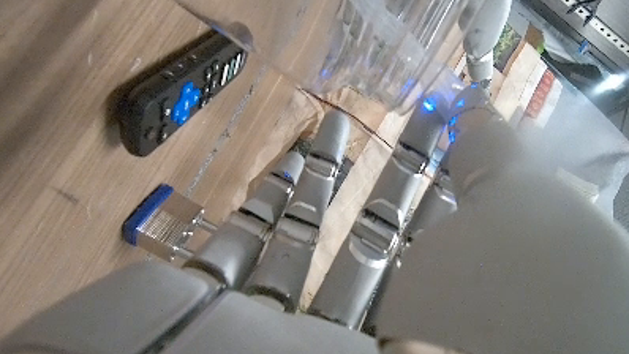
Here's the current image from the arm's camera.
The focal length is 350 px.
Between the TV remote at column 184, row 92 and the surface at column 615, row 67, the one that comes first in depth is the TV remote at column 184, row 92.
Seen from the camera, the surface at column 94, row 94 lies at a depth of 19.1 centimetres.
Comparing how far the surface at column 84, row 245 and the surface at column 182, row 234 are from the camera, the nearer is the surface at column 84, row 245.
